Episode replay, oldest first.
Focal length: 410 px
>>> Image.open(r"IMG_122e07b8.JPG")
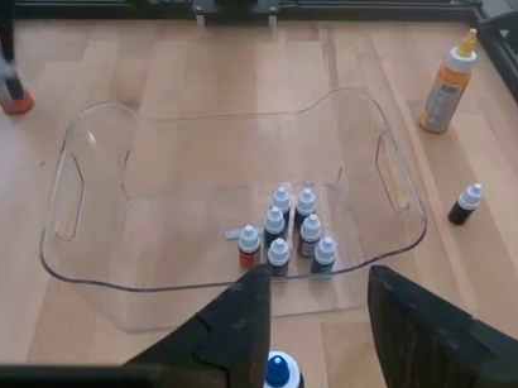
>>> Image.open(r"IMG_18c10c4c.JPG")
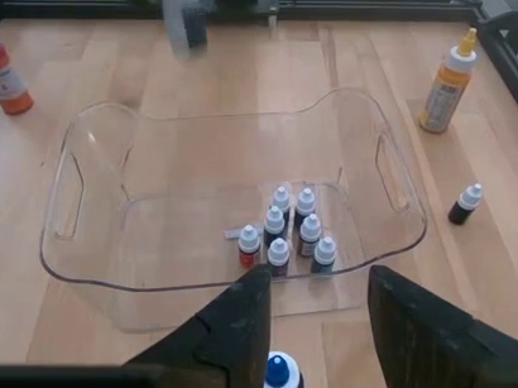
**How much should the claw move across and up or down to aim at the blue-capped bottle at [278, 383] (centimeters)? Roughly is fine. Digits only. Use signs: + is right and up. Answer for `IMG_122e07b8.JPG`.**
-1, -11

